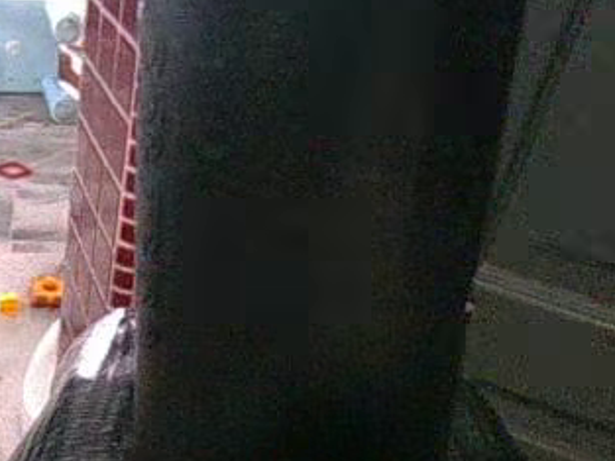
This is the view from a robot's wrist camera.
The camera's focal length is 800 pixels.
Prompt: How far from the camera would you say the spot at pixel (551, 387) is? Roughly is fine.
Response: 0.55 m

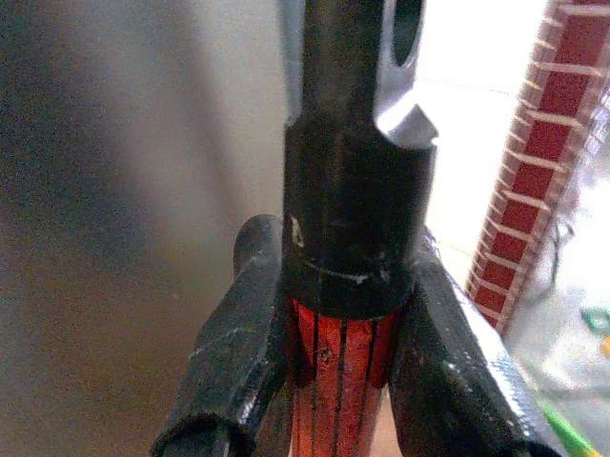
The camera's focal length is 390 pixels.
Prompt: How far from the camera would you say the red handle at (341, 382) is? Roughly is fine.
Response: 0.07 m

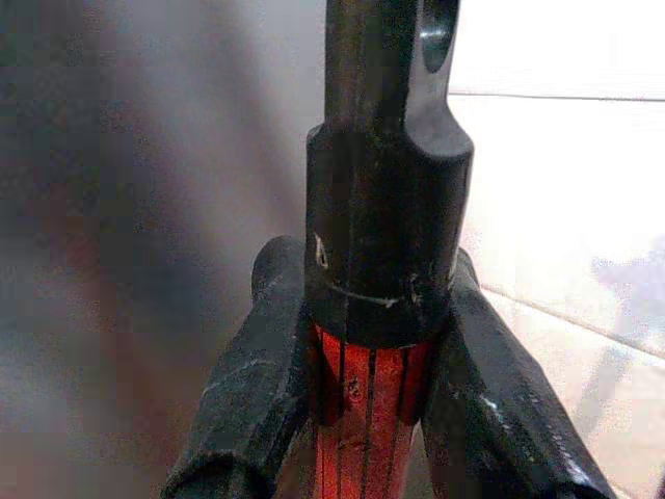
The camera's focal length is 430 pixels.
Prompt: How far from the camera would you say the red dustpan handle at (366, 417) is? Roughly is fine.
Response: 0.07 m

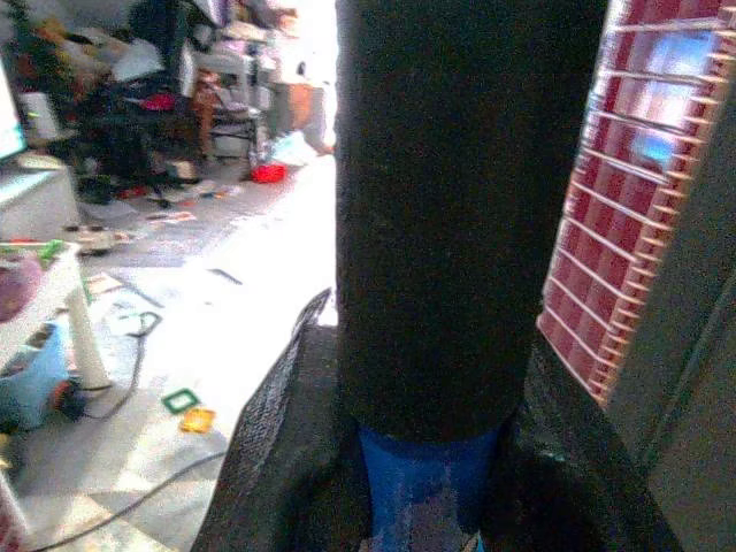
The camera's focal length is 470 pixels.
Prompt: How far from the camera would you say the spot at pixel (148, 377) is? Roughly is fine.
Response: 1.24 m

